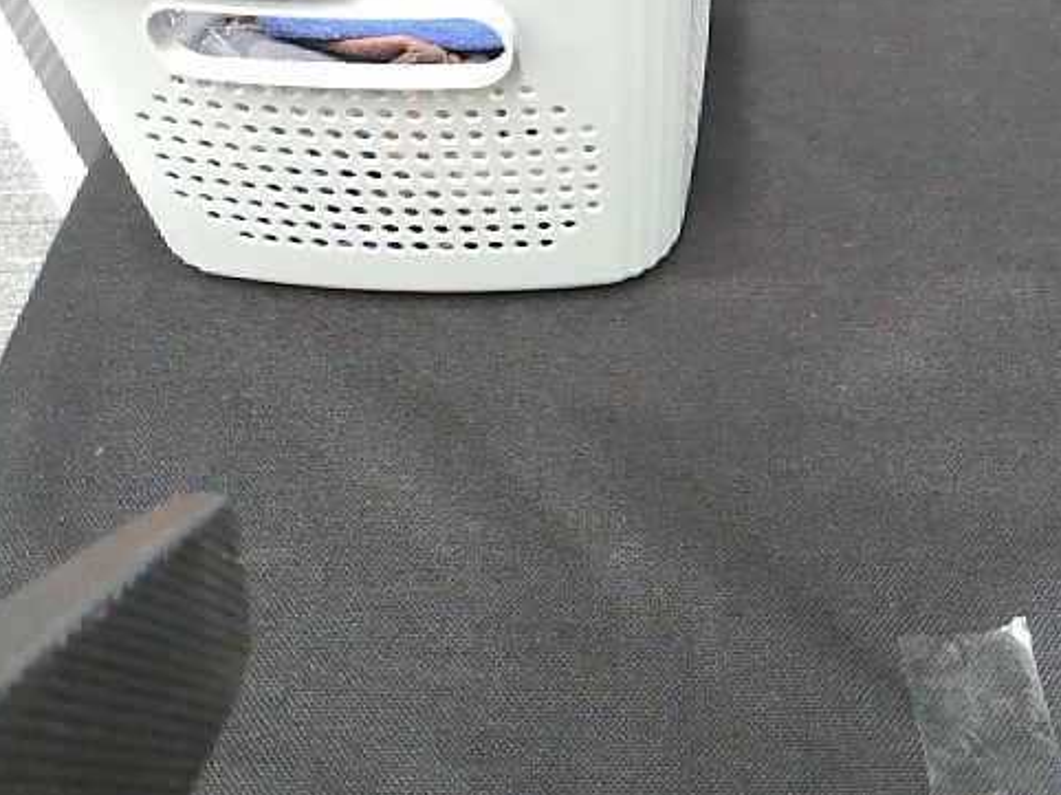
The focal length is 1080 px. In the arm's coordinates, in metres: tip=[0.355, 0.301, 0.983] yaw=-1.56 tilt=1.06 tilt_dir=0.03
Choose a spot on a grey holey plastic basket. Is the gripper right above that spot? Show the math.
Grey holey plastic basket: pixel (419, 170)
Spot straight below the gripper: below the image
Gap right in the image ~ -0.096 m
Gap up in the image ~ 0.241 m
Image right, in the arm's axes = (cos(yaw), sin(yaw)) = (cos(-1.56), sin(-1.56)) = (0.011, -1.000)
Image up, in the arm's axes = (-sin(yaw), cos(yaw)) = (1.000, 0.011)
Move = gap right * image right + gap up * image up = -0.096 * (0.011, -1.000) + 0.241 * (1.000, 0.011) = (0.240, 0.099) m
Target = tip + move = (0.355, 0.301) + (0.240, 0.099) = (0.595, 0.400) m
Distance to move = sqrt(0.240**2 + 0.099**2) = 0.260 m
Lined up (within 0.02 m)? 0.260 >= 0.02, so no
